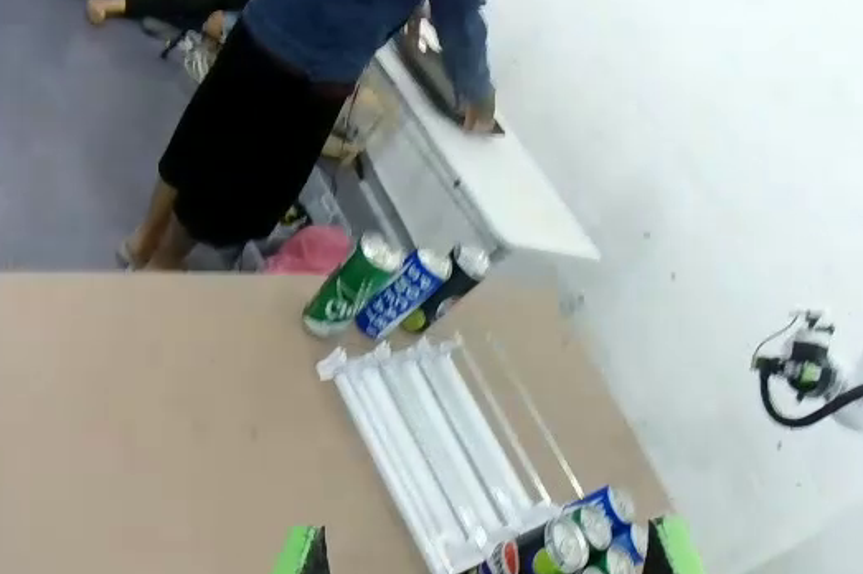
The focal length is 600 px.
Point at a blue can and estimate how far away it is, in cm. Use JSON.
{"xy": [423, 274], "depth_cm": 67.9}
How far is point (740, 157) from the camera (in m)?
1.716
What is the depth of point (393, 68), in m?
1.460
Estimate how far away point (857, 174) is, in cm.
145.3
